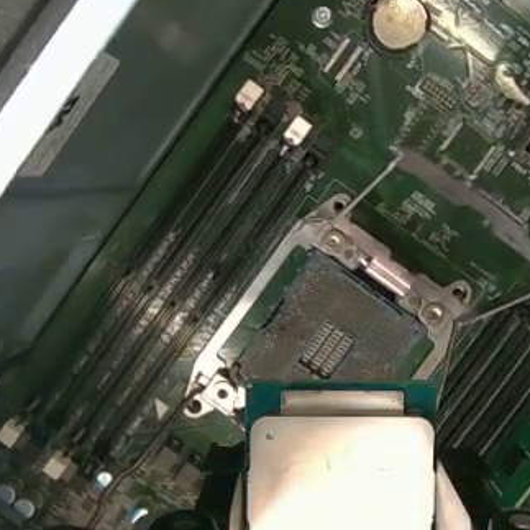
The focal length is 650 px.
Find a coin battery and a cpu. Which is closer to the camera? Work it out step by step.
Coin battery: pixel (397, 20), depth: about 23.5 cm
Cpu: pixel (338, 496), depth: about 14.4 cm
Compare the depths: 14.4 < 23.5
Answer: cpu
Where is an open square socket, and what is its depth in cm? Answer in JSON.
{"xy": [332, 324], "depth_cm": 24.6}
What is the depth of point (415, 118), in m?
0.244
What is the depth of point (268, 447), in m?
0.143
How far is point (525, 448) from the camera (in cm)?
23.6
